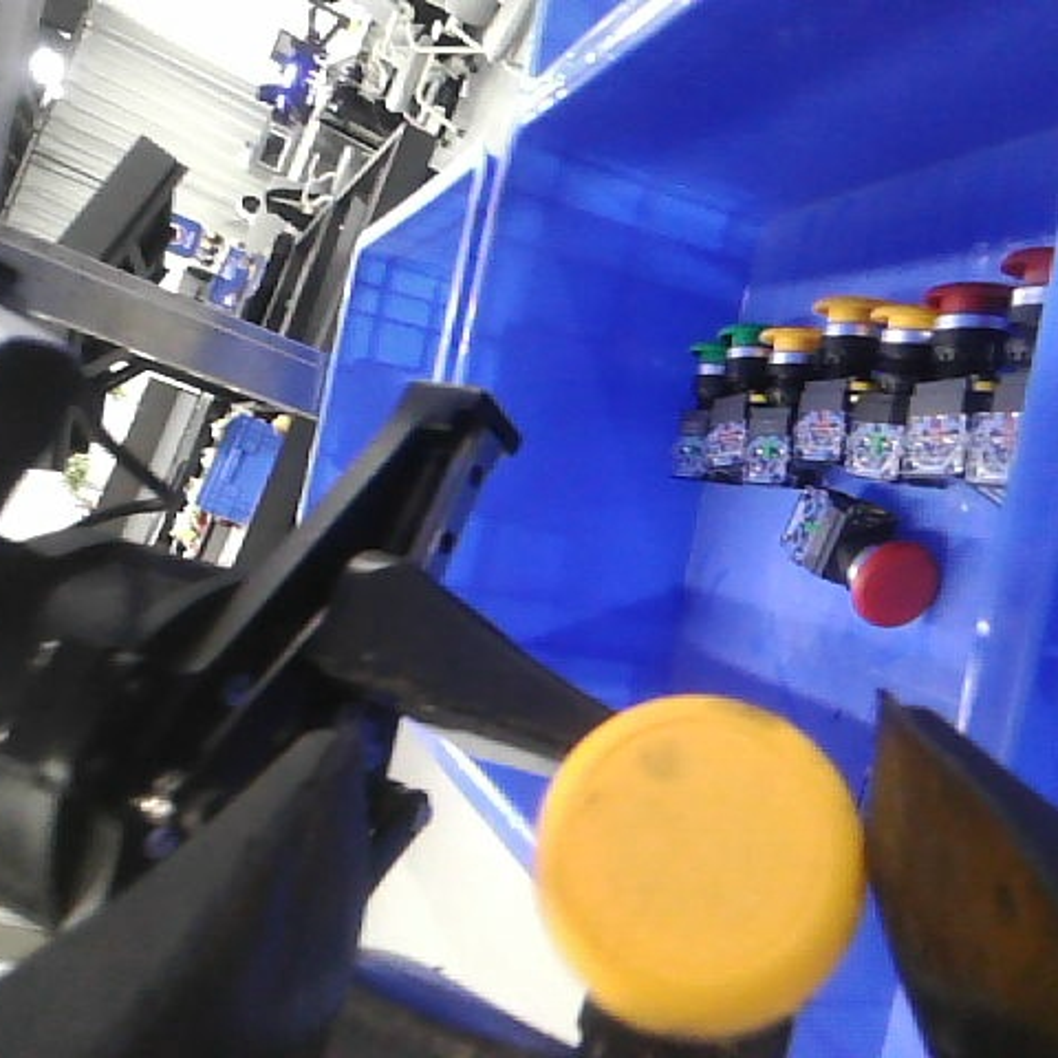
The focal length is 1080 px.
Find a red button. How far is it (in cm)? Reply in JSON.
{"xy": [898, 574], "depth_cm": 44.0}
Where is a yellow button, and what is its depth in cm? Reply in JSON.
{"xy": [702, 880], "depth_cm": 11.2}
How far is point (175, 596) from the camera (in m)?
0.200
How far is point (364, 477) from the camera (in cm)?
21.2
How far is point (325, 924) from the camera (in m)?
0.101
